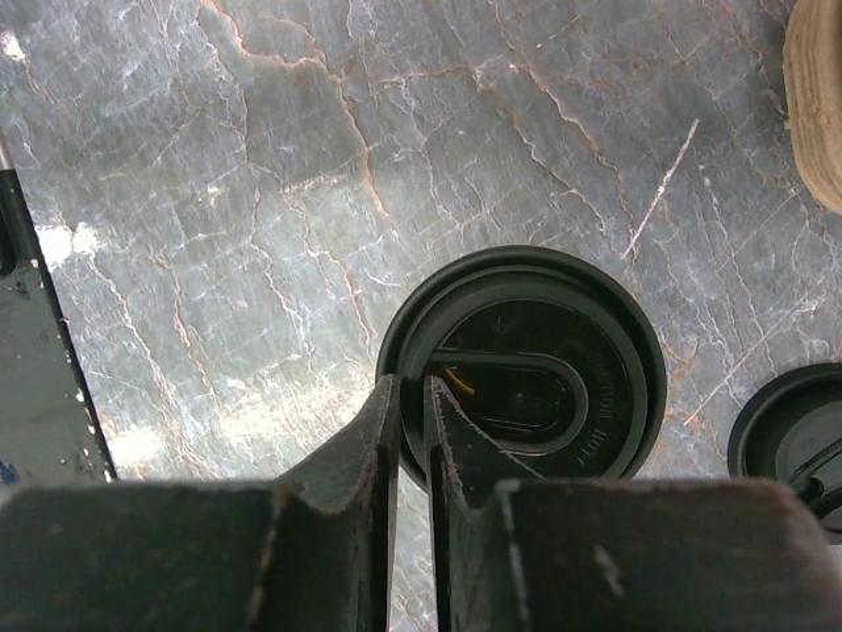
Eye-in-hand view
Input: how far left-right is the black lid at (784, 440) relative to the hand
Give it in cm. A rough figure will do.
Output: 17 cm right.
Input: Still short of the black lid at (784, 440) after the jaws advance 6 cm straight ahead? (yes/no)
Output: No.
